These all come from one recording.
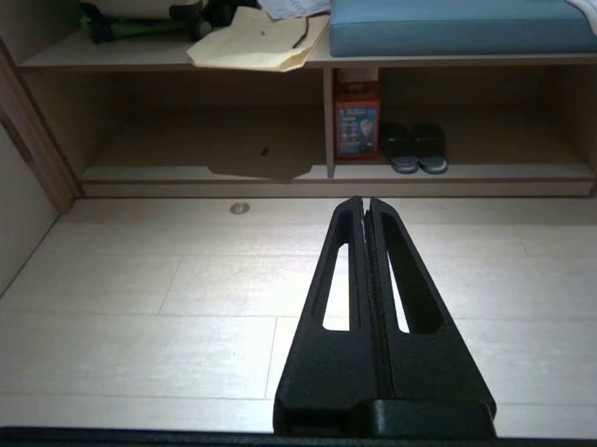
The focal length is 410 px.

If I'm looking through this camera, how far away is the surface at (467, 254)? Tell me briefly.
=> 1.0 metres.
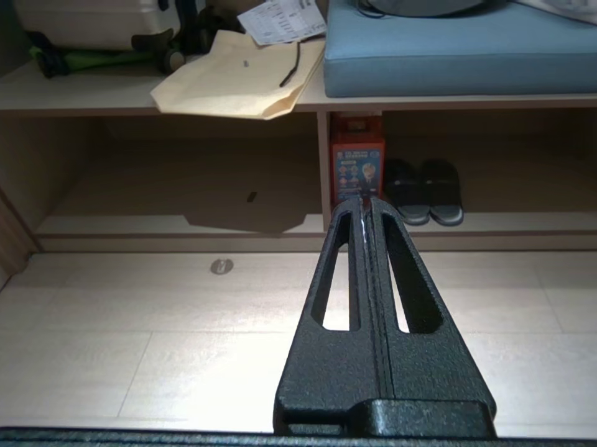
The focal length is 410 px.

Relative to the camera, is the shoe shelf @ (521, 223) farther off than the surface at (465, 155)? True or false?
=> false
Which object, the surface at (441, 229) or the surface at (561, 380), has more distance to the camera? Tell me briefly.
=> That would be the surface at (441, 229).
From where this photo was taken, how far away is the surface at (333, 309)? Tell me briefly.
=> Around 0.9 metres.
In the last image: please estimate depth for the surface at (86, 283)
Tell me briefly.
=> Roughly 1.1 metres from the viewpoint.
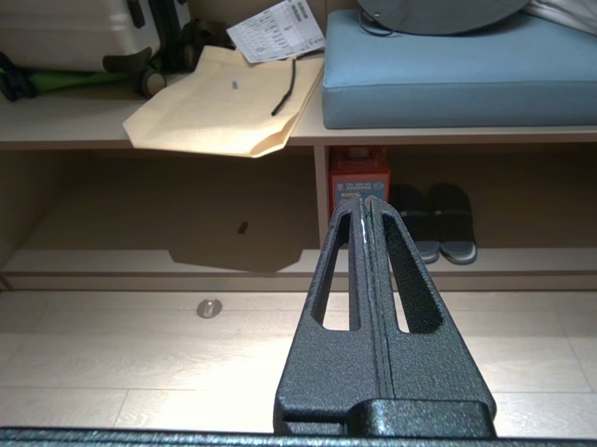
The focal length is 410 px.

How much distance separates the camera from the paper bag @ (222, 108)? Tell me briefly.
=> The camera is 0.8 metres from the paper bag @ (222, 108).
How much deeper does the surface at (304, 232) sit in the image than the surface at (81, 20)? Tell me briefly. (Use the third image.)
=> The gap is 0.3 metres.
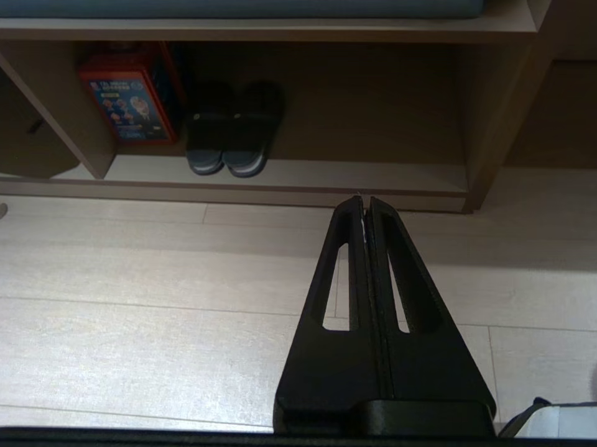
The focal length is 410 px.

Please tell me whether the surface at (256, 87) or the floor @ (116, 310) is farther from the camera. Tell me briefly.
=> My answer is the surface at (256, 87).
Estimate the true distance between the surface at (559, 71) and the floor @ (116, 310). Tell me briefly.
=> About 1.2 metres, straight-line.
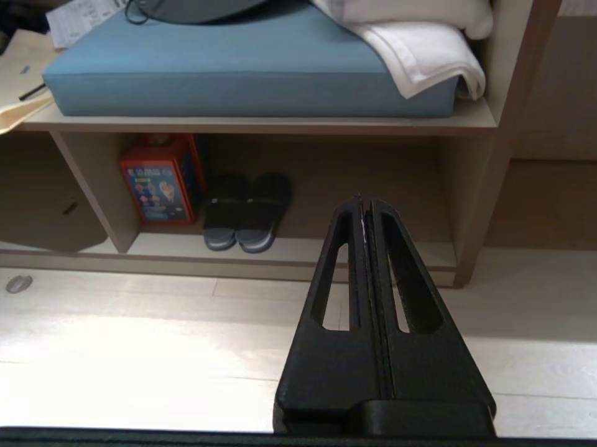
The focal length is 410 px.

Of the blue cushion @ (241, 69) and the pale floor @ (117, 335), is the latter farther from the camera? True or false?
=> true
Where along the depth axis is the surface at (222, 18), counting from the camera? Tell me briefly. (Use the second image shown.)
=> Depth: 1.1 metres.
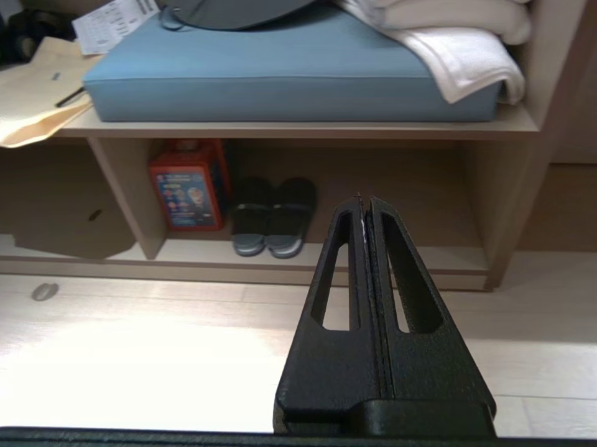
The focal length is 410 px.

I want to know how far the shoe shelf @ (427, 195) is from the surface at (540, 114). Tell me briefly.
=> Looks like 0.4 metres.
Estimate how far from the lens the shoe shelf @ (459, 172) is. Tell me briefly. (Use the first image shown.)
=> Approximately 1.2 metres.
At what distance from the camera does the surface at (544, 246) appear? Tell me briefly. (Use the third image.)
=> Somewhere near 0.9 metres.
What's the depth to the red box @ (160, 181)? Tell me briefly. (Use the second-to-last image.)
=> 1.0 metres or so.
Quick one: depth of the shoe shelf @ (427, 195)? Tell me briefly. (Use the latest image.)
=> I'd say 1.1 metres.
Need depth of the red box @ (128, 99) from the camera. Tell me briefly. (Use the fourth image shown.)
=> I'd say 0.8 metres.
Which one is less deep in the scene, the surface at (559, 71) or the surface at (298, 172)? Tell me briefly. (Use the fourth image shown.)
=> Pretty sure it's the surface at (298, 172).
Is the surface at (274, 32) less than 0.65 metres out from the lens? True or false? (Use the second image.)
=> false
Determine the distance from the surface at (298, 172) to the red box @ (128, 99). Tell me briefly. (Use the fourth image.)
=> ~0.4 metres
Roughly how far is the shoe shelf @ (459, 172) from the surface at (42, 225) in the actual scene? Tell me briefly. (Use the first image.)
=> Roughly 1.2 metres.
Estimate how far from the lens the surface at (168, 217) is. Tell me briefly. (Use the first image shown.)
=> Close to 1.3 metres.
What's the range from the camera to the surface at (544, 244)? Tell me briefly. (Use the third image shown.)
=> The depth is 0.9 metres.
